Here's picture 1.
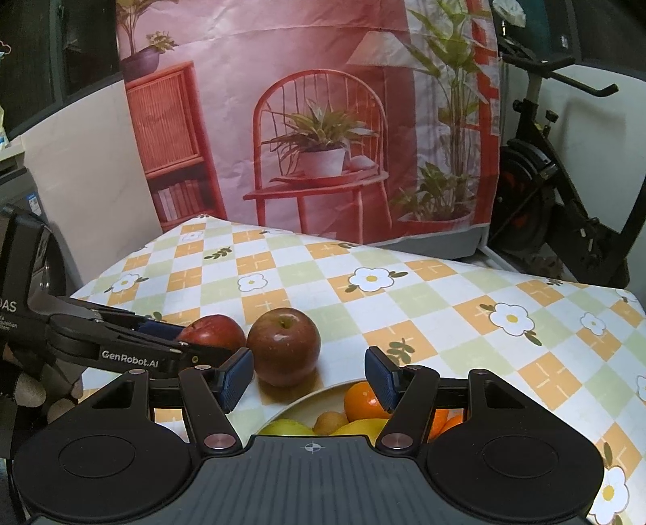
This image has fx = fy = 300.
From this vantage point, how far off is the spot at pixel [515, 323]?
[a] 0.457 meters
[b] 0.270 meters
[b] 0.270 meters
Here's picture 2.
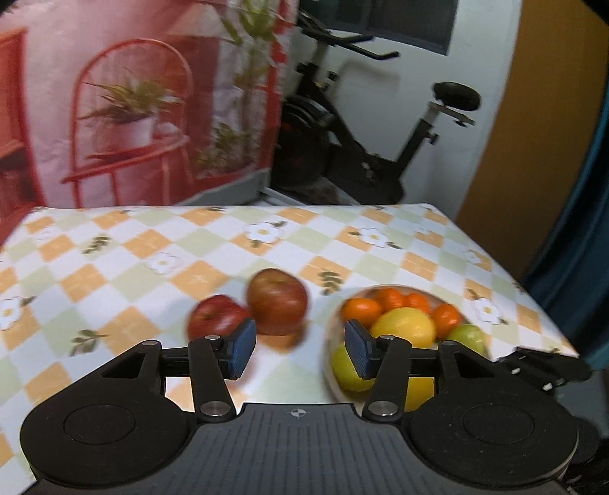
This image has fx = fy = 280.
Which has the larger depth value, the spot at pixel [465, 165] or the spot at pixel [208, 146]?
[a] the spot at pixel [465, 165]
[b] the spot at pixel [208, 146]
[a] the spot at pixel [465, 165]
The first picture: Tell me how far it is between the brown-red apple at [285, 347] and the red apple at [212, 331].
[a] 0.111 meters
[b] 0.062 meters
[b] 0.062 meters
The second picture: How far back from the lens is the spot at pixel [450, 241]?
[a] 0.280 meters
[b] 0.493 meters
[b] 0.493 meters
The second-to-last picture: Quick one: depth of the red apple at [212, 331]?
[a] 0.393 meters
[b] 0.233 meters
[b] 0.233 meters
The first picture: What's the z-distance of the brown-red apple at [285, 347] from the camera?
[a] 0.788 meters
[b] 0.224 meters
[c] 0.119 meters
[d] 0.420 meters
[b] 0.224 meters
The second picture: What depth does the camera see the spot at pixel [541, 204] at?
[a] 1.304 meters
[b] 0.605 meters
[b] 0.605 meters
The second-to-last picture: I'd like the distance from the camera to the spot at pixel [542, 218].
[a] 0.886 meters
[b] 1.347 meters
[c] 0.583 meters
[a] 0.886 meters
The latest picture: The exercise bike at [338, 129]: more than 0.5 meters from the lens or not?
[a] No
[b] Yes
[b] Yes
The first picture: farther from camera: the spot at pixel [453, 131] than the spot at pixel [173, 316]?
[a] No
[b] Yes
[b] Yes
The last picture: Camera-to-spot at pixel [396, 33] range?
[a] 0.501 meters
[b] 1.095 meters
[b] 1.095 meters
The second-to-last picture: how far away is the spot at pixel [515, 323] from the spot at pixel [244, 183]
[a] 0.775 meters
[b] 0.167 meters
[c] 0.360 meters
[a] 0.775 meters
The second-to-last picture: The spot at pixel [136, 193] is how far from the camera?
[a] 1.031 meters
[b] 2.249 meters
[a] 1.031 meters
